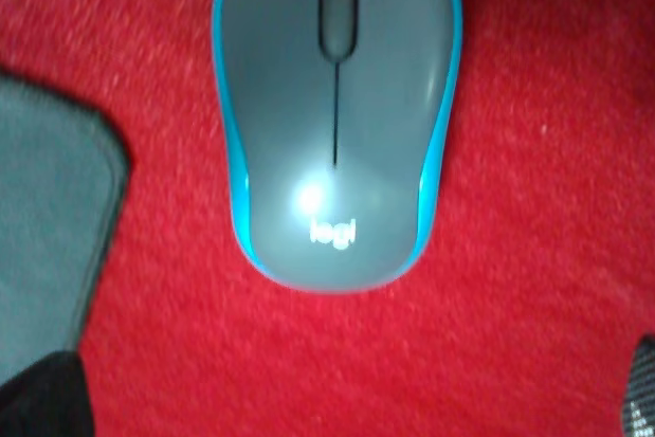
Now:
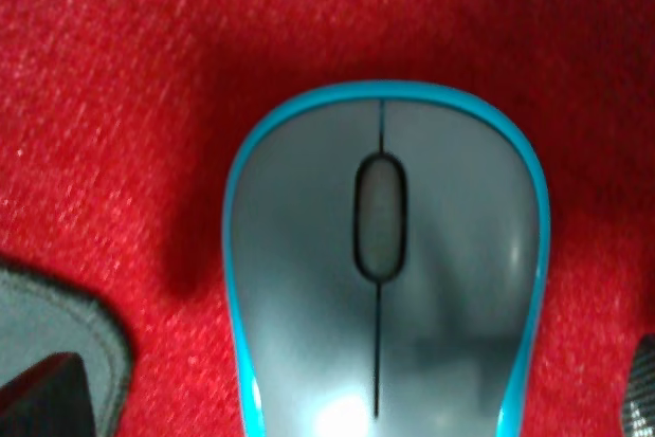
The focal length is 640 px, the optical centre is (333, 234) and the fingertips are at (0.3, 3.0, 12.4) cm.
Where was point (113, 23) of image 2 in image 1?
out of view
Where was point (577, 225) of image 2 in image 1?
[483, 42]
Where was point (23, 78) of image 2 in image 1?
out of view
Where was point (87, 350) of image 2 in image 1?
[90, 159]
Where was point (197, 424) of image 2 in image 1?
[182, 228]
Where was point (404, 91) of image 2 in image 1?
out of view
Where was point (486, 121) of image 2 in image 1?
out of view
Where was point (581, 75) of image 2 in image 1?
out of view
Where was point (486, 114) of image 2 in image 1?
out of view
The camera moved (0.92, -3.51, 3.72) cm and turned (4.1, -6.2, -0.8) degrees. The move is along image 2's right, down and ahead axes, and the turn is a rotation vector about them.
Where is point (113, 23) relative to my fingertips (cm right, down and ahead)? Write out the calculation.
In image 1: out of view, so can't triangulate
Estimated depth ≈ 11.8 cm
Right of the camera = (x − centre x) × depth ÷ focal length = (113 − 333) × 11.8 ÷ 640 = -4.1 cm
Down from the camera = (y − centre y) × depth ÷ focal length = (23 − 234) × 11.8 ÷ 640 = -3.9 cm
Offset = (right, down, depth) − fingertips = (-4.1, -3.9, 11.8) − (0.3, 3.0, 12.4) = (-4.4, -6.9, -0.6) cm
If I closed now, would that point be between the fingertips? no
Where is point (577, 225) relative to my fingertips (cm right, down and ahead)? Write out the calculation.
In image 1: (483, 42)
Lens distortion: small
Corrected for the turn = (483, 42) rotated by (-4.1, 6.2, 0.8) degrees = (557, 88)
Parallax in y = 88 − 225 = -137 px
Pixels from centre = 88 − 234 = -146 px
Depth = (focal length × move down − pixels from centre × move ahead) ÷ parallax = (640 × (-3.51) − (-146) × 3.72) ÷ (-137) = (-2246.4 − (-543.12)) ÷ (-137) = -1703.28 ÷ (-137) = 12.4 cm
Right of the camera = (x − centre x) × depth ÷ focal length = (577 − 333) × 12.4 ÷ 640 = 4.7 cm
Down from the camera = (y − centre y) × depth ÷ focal length = (225 − 234) × 12.4 ÷ 640 = -0.2 cm
Offset = (right, down, depth) − fingertips = (4.7, -0.2, 12.4) − (0.3, 3.0, 12.4) = (4.4, -3.2, 0.0) cm
If I closed now, would that point be between the fingertips? no
